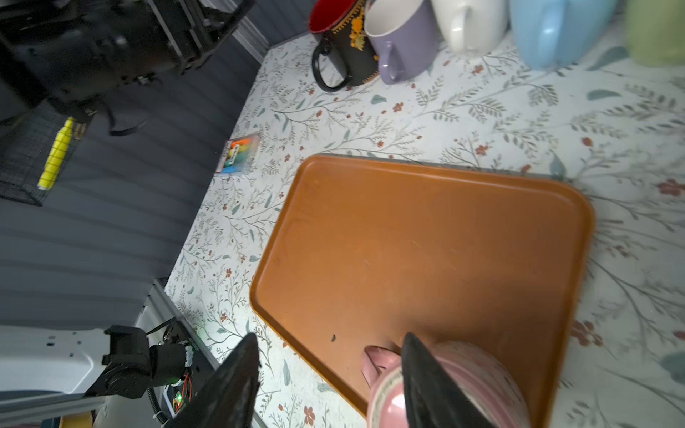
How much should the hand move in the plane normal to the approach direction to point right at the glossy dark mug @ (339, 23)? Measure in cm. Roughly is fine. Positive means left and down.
-2, -16

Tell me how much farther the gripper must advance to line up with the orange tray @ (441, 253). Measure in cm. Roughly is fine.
15

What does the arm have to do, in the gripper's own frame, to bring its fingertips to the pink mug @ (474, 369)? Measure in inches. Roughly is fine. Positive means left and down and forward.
-3, 2, 1

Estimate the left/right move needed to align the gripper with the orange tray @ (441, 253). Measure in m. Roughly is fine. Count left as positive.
-0.13

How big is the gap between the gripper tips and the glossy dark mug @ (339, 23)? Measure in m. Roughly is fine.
0.39

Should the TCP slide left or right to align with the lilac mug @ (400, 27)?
right

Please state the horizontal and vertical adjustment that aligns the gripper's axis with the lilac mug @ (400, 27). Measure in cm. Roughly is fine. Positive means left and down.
-9, -14

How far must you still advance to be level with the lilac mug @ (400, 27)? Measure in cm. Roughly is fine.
30

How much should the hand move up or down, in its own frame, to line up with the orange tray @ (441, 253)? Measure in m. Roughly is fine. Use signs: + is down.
0.07

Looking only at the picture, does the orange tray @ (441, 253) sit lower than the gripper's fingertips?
no

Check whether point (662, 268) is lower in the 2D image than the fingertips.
no

